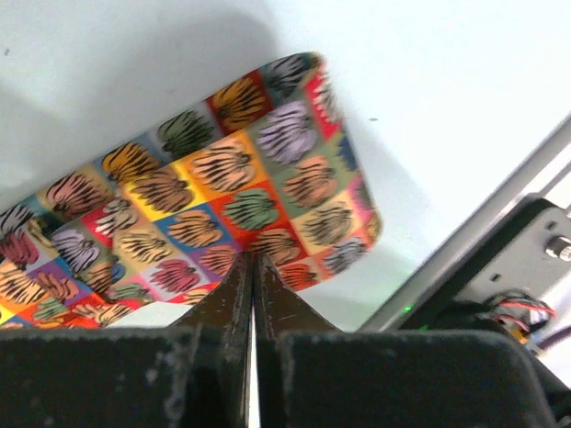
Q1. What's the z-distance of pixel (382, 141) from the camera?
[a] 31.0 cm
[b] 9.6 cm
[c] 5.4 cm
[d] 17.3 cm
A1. [d] 17.3 cm

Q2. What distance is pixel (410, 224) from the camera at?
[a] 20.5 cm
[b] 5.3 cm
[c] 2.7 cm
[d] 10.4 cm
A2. [a] 20.5 cm

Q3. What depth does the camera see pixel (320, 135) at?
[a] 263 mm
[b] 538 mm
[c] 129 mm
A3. [c] 129 mm

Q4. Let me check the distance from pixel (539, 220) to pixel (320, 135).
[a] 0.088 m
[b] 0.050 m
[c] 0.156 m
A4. [c] 0.156 m

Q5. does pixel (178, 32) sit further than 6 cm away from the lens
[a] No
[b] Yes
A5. [b] Yes

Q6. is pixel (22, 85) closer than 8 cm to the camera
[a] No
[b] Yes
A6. [a] No

